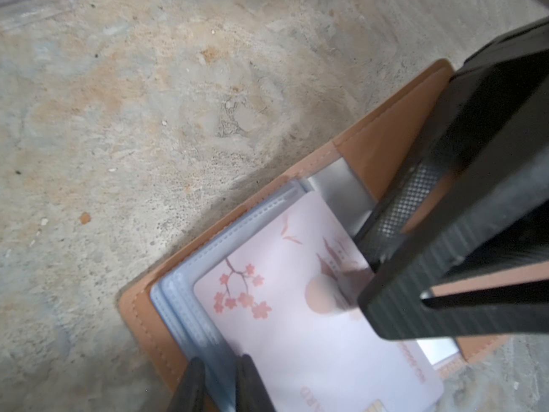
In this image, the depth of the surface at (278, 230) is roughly 10.3 cm.
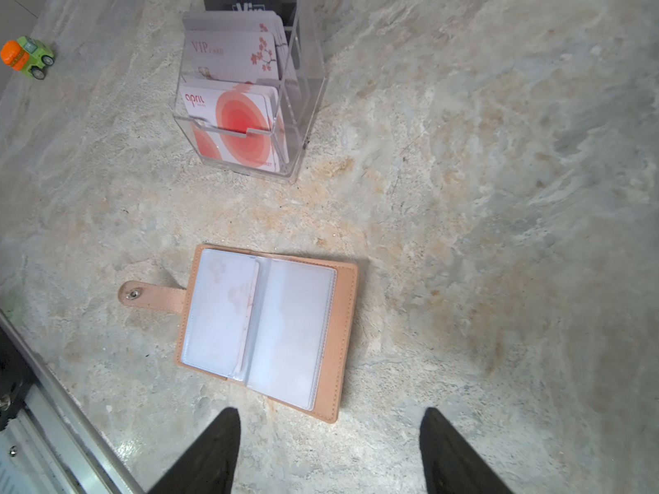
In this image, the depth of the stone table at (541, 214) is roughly 18.5 cm.
